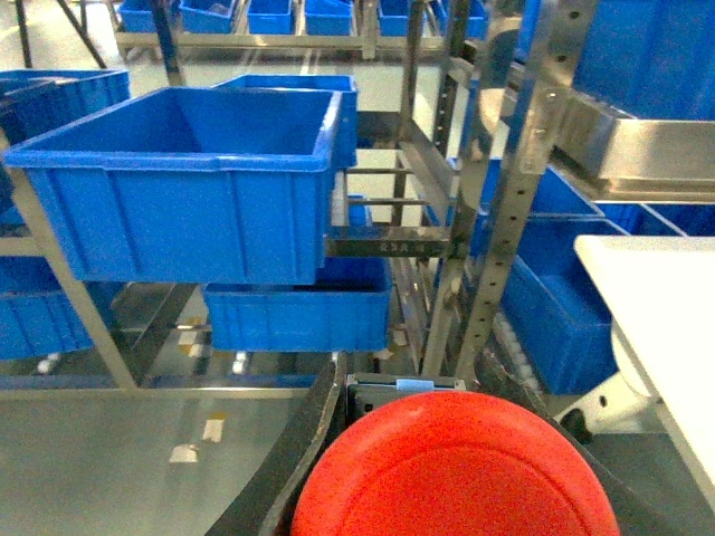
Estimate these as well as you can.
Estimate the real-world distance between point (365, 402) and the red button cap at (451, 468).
3.3 centimetres
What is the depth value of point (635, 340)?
50.4 centimetres
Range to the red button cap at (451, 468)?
6.2 centimetres
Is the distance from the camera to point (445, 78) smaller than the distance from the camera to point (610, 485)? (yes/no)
No
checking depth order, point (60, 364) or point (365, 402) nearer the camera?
Point (365, 402)
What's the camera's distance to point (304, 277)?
57.6 centimetres
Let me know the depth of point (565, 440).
6.5 centimetres
